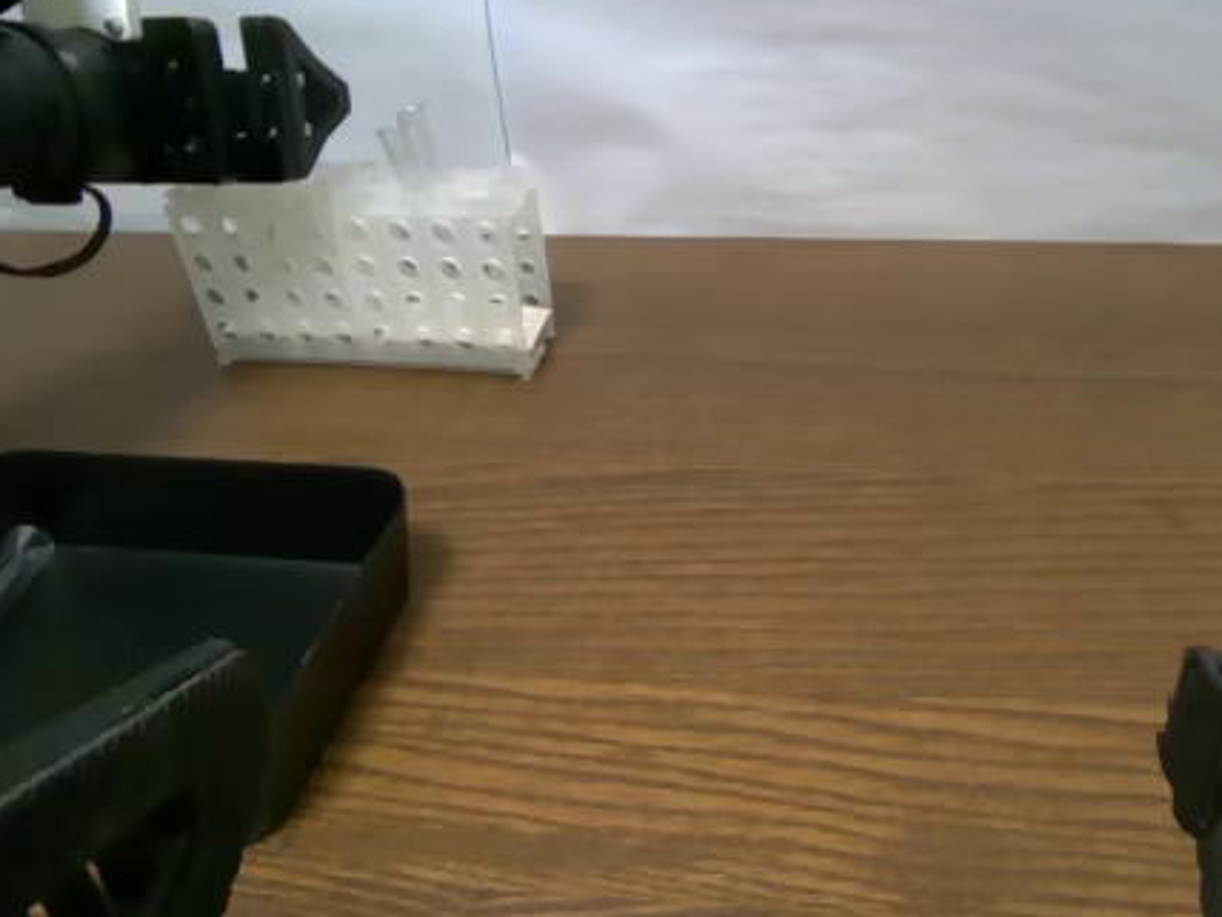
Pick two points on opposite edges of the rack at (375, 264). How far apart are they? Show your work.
Real size ≈ 18.5 cm
Edges: (171, 228), (545, 246)
Size in the image = sqrt((545 - 171)^2 + (246 - 228)^2) = 374 px
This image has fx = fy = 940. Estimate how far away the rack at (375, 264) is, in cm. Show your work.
Distance = focal length * real size / size in the image = 940 * 18.5 / 374 = 46.5 cm
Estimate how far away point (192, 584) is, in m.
0.36
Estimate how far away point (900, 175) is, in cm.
59.7
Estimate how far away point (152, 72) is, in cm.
36.9
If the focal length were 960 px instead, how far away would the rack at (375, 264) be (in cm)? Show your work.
Distance = focal length * real size / size in the image = 960 * 18.5 / 374 = 47.5 cm
